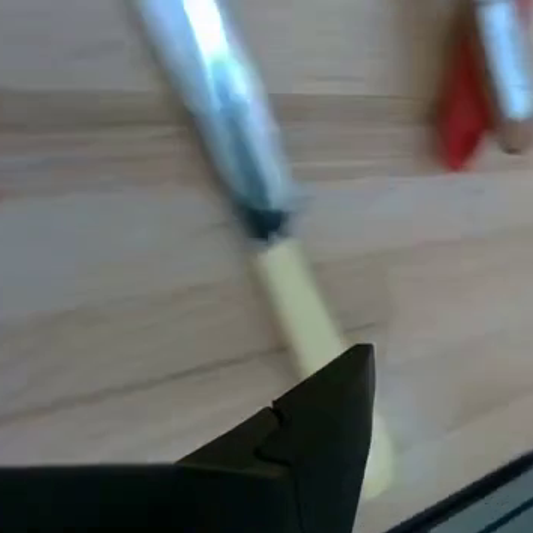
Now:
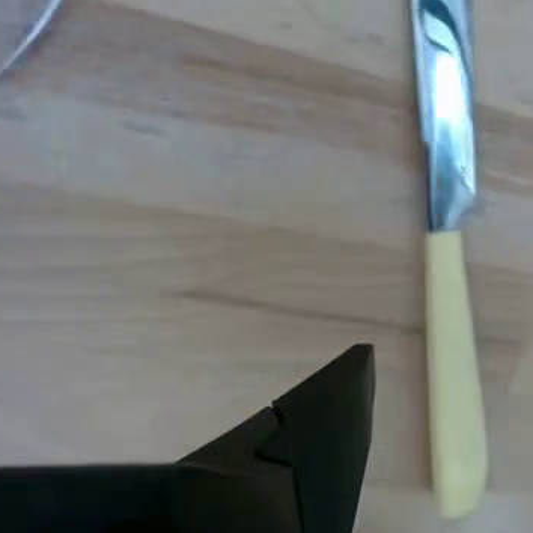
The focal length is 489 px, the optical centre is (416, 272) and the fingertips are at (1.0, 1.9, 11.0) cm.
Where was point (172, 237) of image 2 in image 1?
out of view
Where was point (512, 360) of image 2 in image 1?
[383, 337]
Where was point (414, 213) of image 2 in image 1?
[236, 234]
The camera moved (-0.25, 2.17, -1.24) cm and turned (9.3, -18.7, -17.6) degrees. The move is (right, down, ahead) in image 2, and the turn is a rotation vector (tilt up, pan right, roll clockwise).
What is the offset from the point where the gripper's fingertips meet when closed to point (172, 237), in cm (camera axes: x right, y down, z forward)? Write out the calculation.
Match in image 1: out of view, so can't triangulate
Estimated depth ≈ 13.4 cm
Right of the camera = (x - centre x) × depth / focal length = (172 - 416) × 13.4 / 489 = -6.7 cm
Down from the camera = (y - centre y) × depth / focal length = (237 - 272) × 13.4 / 489 = -1.0 cm
Offset = (right, down, depth) - fingertips = (-6.7, -1.0, 13.4) - (1.0, 1.9, 11.0) = (-7.7, -2.9, 2.4) cm
Would closing now pinch that exact spot? no
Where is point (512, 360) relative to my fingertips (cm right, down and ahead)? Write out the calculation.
Match in image 1: (383, 337)
Lens distortion: small
Corrected for the turn = (383, 337) rotated by (-9.3, 18.7, 17.6) degrees = (512, 434)
Shift in y = 434 - 360 = 74 px
Pixels from centre = 434 - 272 = 162 px
Depth = (focal length × move down - pixels from centre × move ahead) / shift = (489 × 2.17 - 162 × (-1.24)) / 74 = (1061.13 - (-200.88)) / 74 = 1262.01 / 74 = 17.1 cm
Right of the camera = (x - centre x) × depth / focal length = (512 - 416) × 17.1 / 489 = 3.4 cm
Down from the camera = (y - centre y) × depth / focal length = (360 - 272) × 17.1 / 489 = 3.1 cm
Offset = (right, down, depth) - fingertips = (3.4, 3.1, 17.1) - (1.0, 1.9, 11.0) = (2.4, 1.2, 6.1) cm
Would closing now pinch that exact spot? no
